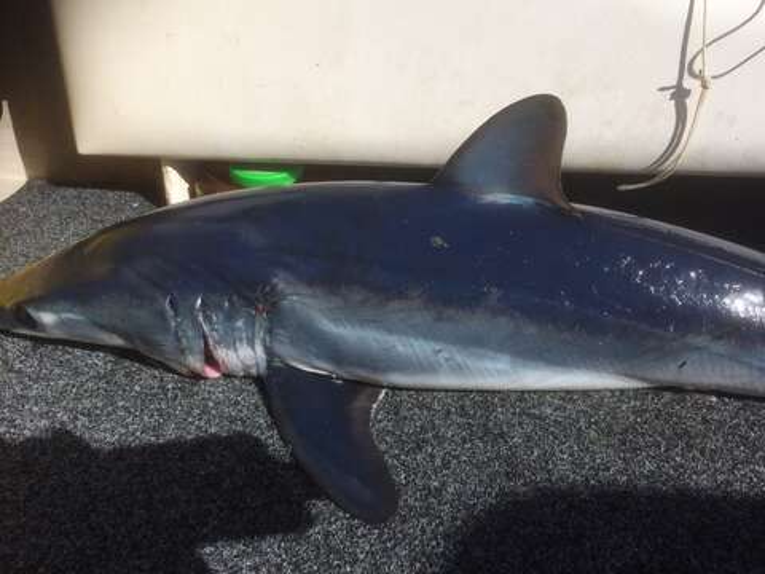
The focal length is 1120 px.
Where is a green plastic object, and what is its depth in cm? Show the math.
Pixel: (263, 176)
Edges: (228, 176), (298, 176)
Apparent size = 298 − 228 = 70 px
Physical size ≈ 10.0 cm
Distance = focal length × physical size / apparent size = 1120 × 10.0 / 70 = 160.0 cm
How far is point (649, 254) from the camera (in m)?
1.22
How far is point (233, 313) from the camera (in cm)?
125.1
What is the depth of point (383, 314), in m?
1.23
